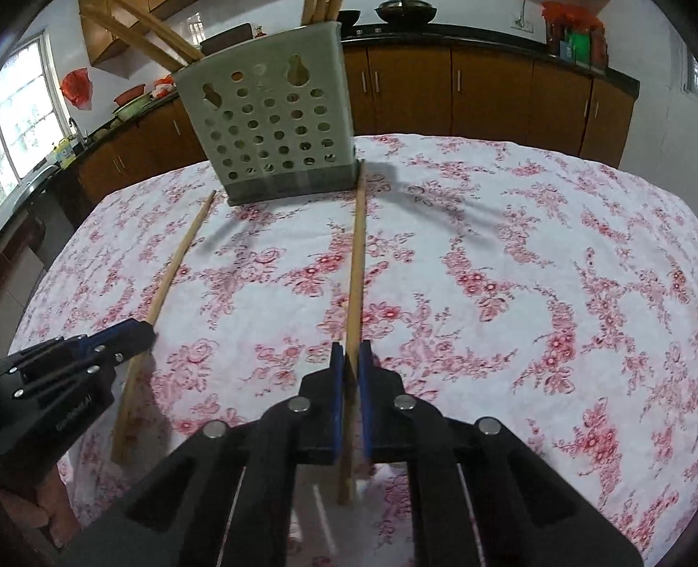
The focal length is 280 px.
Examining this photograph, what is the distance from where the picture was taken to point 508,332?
0.408 feet

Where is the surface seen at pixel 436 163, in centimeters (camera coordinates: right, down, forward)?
(8.4, -11.5, 23.7)

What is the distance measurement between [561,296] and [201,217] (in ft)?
0.98

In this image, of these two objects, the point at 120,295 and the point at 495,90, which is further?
the point at 495,90

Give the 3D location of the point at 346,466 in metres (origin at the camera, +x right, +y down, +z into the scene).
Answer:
(-0.001, 0.076, 0.096)

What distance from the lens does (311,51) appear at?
0.430 ft

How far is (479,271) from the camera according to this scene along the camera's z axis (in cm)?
15.2

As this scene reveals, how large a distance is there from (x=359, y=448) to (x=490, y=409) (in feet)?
0.20

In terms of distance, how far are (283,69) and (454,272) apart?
0.18 meters

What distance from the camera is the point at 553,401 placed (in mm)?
96

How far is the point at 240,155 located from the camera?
0.20m

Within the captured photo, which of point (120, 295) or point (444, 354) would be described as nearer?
point (444, 354)

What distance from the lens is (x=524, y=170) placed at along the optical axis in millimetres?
227

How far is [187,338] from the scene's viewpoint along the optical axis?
14.8 centimetres

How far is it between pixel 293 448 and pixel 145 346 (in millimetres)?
137

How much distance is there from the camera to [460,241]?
0.17 m

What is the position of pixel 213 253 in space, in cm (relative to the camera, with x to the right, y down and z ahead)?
(-10.7, -2.4, 19.7)

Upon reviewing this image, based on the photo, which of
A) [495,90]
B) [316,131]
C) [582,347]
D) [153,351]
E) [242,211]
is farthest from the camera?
[495,90]

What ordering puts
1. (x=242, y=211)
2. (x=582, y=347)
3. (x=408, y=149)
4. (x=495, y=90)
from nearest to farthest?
(x=582, y=347) → (x=242, y=211) → (x=408, y=149) → (x=495, y=90)

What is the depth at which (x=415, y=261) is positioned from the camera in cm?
16.4

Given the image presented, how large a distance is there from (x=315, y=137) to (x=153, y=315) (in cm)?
18.1

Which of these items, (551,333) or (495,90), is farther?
(495,90)

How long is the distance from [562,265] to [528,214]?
57 mm
